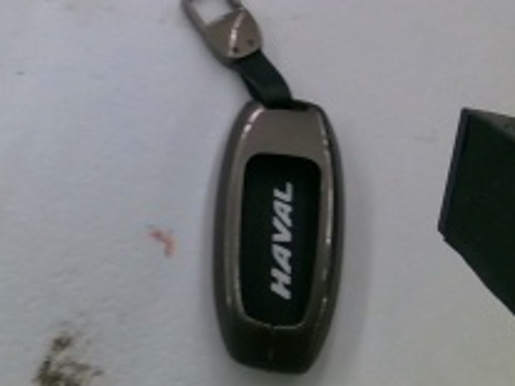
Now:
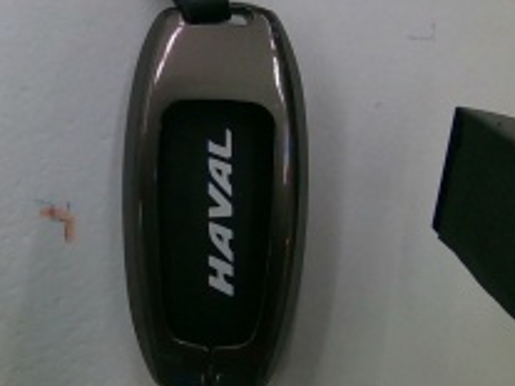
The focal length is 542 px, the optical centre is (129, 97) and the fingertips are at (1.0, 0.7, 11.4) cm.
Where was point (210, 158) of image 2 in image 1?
[275, 200]
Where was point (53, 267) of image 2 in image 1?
[155, 275]
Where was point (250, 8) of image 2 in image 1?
[307, 104]
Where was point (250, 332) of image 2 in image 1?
[302, 317]
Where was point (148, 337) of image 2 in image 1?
[226, 320]
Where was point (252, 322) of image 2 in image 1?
[304, 311]
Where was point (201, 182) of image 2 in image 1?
[268, 216]
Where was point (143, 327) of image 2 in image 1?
[223, 314]
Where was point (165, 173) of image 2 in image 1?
[246, 202]
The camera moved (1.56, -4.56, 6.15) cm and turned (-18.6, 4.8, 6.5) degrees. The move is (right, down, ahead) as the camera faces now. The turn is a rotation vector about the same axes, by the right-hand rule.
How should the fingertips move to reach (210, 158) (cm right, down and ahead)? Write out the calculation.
Match in image 1: (275, 200)
Lens distortion: small
Without the rotation = (275, 200) rotated by (18.6, -4.8, -6.5) degrees = (227, 8)
Shift in y = 8 - 158 = -150 px
Pixels from centre = 8 - 97 = -89 px
Depth = (focal length * move down - pixels from centre * move ahead) / shift = (542 * (-4.56) - (-89) * 6.15) / (-150) = (-2471.52 - (-547.35)) / (-150) = -1924.17 / (-150) = 12.8 cm
Right of the camera = (x - centre x) * depth / focal length = (210 - 129) * 12.8 / 542 = 1.9 cm
Down from the camera = (y - centre y) * depth / focal length = (158 - 97) * 12.8 / 542 = 1.4 cm
Offset = (right, down, depth) - fingertips = (1.9, 1.4, 12.8) - (1.0, 0.7, 11.4) = (0.9, 0.7, 1.4) cm
Between the fingers? maybe
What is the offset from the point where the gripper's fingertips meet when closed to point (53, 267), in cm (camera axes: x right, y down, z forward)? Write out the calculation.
Match in image 1: (155, 275)
Lens distortion: small
Without the rotation = (155, 275) rotated by (18.6, -4.8, -6.5) degrees = (118, 92)
Shift in y = 92 - 267 = -175 px
Pixels from centre = 92 - 97 = -5 px
Depth = (focal length * move down - pixels from centre * move ahead) / shift = (542 * (-4.56) - (-5) * 6.15) / (-175) = (-2471.52 - (-30.75)) / (-175) = -2440.77 / (-175) = 13.9 cm
Right of the camera = (x - centre x) * depth / focal length = (53 - 129) * 13.9 / 542 = -1.9 cm
Down from the camera = (y - centre y) * depth / focal length = (267 - 97) * 13.9 / 542 = 4.4 cm
Offset = (right, down, depth) - fingertips = (-1.9, 4.4, 13.9) - (1.0, 0.7, 11.4) = (-2.9, 3.7, 2.5) cm
Between the fingers? no
